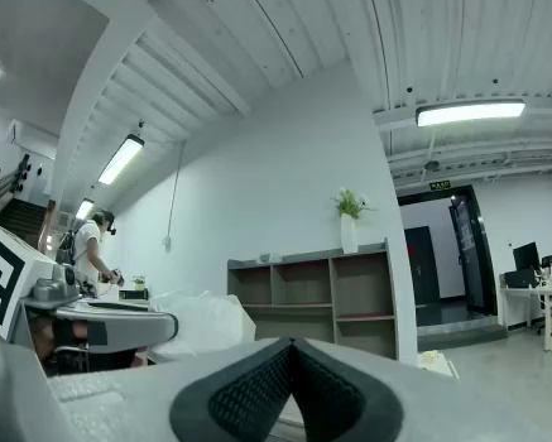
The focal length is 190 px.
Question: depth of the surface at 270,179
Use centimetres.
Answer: ~126.8cm

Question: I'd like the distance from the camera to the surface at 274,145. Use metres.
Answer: ~1.355m

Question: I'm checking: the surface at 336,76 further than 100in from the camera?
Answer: nope

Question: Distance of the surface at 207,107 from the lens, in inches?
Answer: ~72.6in

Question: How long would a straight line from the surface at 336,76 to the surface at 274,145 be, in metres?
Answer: ~0.764m

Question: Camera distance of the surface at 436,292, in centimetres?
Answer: ~294.0cm

